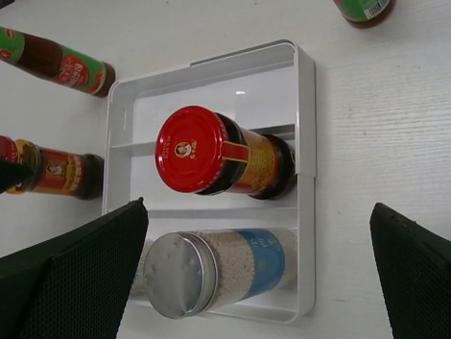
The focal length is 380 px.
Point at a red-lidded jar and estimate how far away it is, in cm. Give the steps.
Position in the image: (206, 156)
Endpoints: (223, 191), (229, 118)
Span in the image = √((229 − 223)² + (191 − 118)²) = 73 px
True span ≈ 5.5 cm
Depth = focal length × true span ÷ span in the image = 380 × 5.5 ÷ 73 = 28.6 cm
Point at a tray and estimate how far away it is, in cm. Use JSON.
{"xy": [259, 85], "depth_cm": 41.7}
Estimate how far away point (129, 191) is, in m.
0.50
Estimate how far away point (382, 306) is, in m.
0.33
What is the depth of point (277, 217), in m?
0.39
